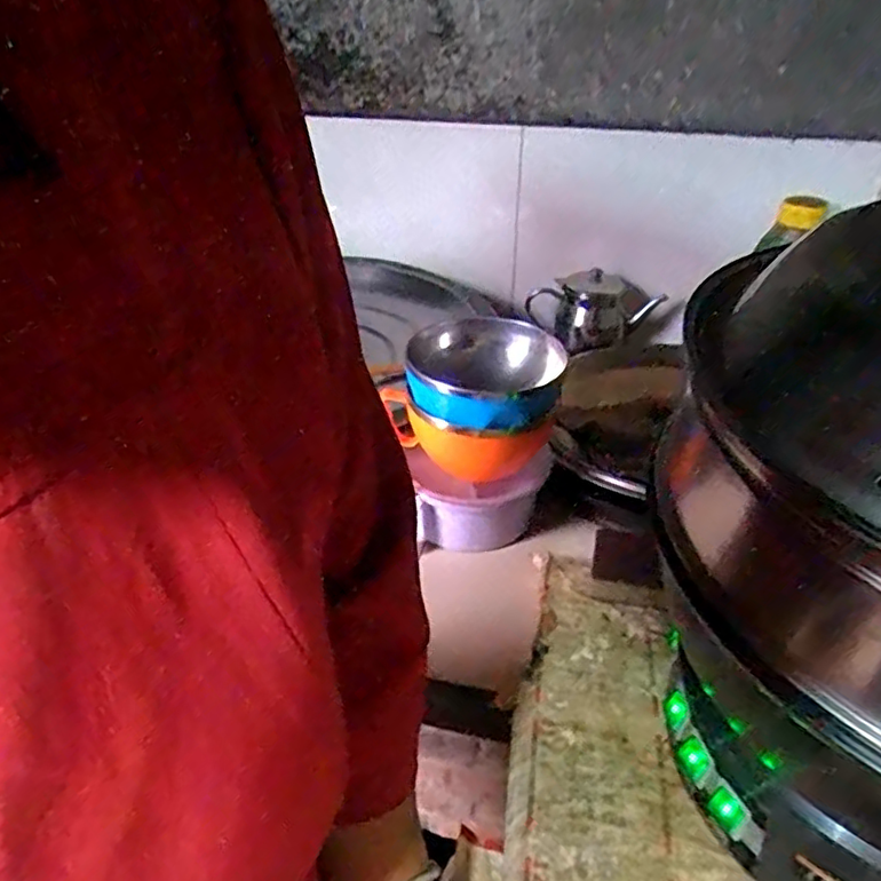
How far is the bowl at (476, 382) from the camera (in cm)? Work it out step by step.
Edge pixels: (404, 372), (565, 372)
True size ≈ 14.8 cm
Size in pixels = 565 - 404 = 161 px
Focal length ≈ 690 px
Depth = focal length * true size / size in pixels = 690 * 14.8 / 161 = 63.4 cm
